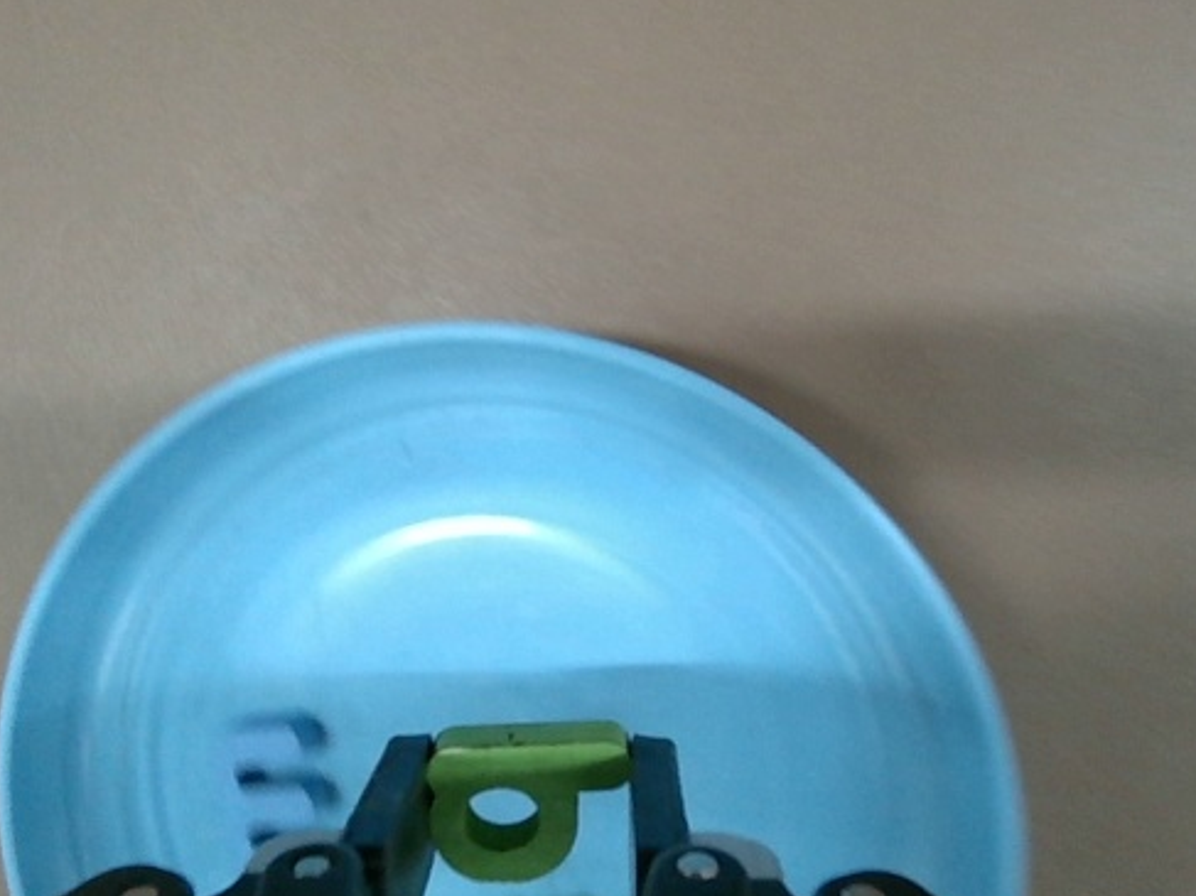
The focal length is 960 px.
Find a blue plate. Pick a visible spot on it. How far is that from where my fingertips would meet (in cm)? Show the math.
Where the fingertips would meet: at (527, 826), depth ≈ 16.4 cm
Blue plate: at (418, 529), depth ≈ 19.8 cm
Forward = object depth - fingertip depth = 19.8 - 16.4 = 3.4 cm
Right of the fingertips ≈ -2.5 cm
Down from the fingertips ≈ -4.9 cm
Distance = √(forward² + right² + down²) = √(3.4² + (-2.5)² + (-4.9)²) = 6.5 cm
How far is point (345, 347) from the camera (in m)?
0.171
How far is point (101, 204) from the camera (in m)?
0.205
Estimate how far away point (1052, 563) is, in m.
0.186
